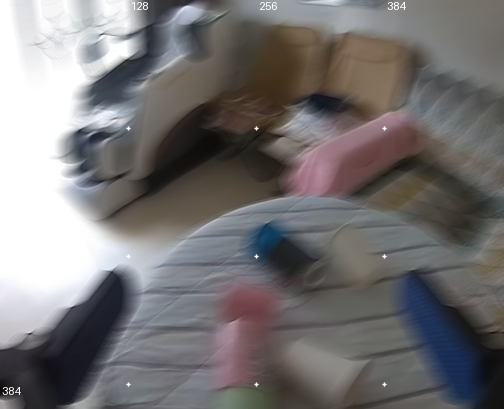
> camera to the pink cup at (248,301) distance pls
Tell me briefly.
I'd estimate 40.4 cm.
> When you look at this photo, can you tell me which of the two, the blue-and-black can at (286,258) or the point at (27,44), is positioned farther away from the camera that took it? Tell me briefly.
The point at (27,44) is further away.
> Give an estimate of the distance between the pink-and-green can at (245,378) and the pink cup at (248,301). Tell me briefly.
My estimate is 11.4 cm.
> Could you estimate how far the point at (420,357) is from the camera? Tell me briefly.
The camera is 35.5 cm from the point at (420,357).
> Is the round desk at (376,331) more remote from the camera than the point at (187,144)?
nope
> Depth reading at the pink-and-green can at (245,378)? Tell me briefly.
30.8 cm or so.
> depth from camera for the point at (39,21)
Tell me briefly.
Estimated at 185.0 cm.
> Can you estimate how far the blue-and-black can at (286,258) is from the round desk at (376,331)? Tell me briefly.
Around 16.8 cm, point to point.
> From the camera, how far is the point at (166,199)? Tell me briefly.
194.4 cm.
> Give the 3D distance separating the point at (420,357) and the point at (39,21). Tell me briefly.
approx 294.2 cm
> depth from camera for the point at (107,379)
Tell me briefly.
It's about 36.4 cm away.
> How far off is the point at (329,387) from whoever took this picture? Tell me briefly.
29.4 cm or so.
